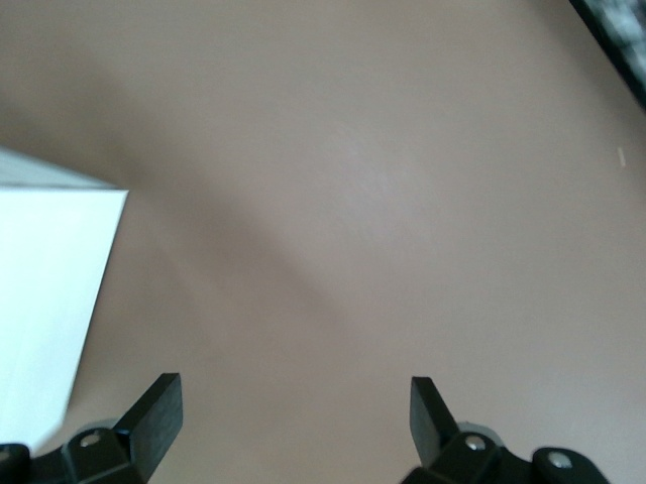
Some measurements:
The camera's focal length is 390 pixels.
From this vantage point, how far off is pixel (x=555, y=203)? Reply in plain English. About 53.5 centimeters.
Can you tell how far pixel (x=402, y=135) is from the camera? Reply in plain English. 51.9 centimeters, roughly.
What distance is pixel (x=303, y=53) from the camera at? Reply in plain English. Depth: 50.3 centimeters.
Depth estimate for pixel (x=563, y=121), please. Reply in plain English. 52.0 centimeters, roughly.
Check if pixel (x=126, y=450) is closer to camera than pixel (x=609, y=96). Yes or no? yes
